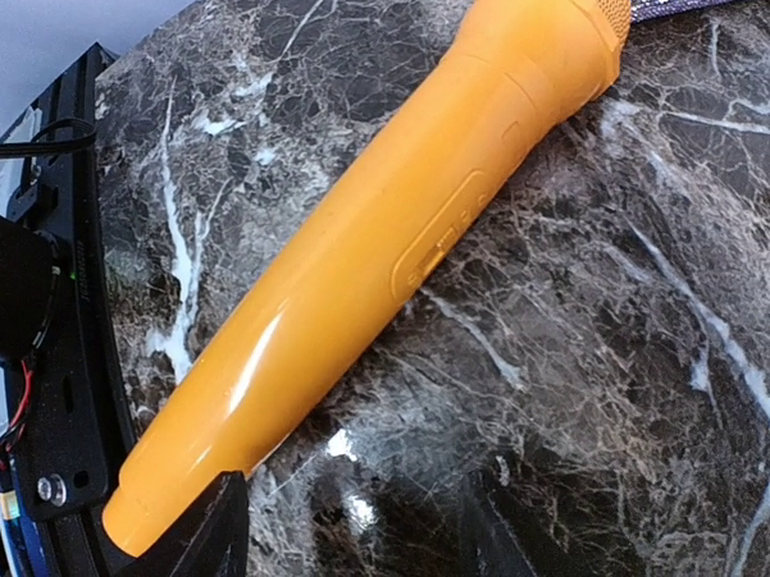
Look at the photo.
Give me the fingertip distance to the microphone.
about 12.1 centimeters

